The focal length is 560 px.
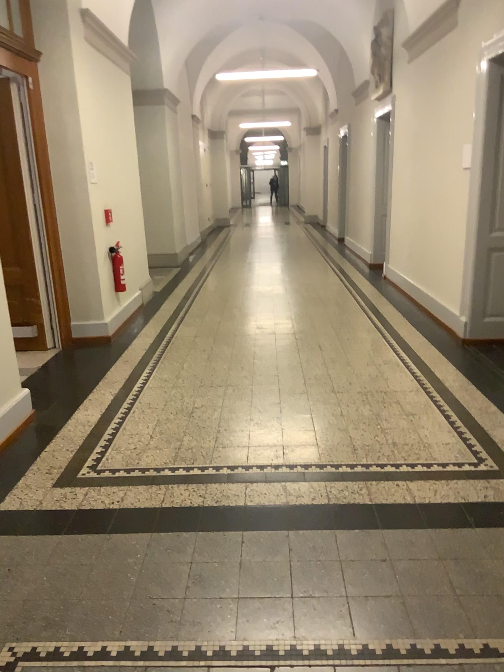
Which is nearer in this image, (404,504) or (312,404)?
(404,504)

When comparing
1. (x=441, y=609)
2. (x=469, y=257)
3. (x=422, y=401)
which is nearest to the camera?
(x=441, y=609)

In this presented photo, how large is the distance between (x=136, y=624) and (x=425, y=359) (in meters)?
3.30

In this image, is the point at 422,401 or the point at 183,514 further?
the point at 422,401

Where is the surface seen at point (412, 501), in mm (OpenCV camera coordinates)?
(764, 819, 2635)

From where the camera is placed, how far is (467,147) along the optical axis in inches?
182

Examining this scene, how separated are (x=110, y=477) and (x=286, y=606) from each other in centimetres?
131

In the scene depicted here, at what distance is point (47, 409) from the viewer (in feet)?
12.5

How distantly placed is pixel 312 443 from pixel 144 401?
51.9 inches

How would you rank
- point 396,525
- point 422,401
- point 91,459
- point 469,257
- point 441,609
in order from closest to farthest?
point 441,609, point 396,525, point 91,459, point 422,401, point 469,257

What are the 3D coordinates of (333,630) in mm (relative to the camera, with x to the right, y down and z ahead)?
(283, 1033, 1905)

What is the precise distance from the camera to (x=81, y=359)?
4.84 meters

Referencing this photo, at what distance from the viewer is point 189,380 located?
4332mm

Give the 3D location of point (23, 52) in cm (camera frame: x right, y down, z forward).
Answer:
(-175, -213, 428)

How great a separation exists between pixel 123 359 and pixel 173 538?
263 centimetres

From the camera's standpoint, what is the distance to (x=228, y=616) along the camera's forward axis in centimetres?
197

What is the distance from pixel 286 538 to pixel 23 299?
2.52m

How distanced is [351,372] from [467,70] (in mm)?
2751

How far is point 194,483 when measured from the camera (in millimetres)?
2873

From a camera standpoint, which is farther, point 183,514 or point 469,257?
point 469,257

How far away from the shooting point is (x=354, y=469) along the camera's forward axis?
2.94 meters

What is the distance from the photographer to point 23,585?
2.16m

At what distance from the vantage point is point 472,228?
453 centimetres
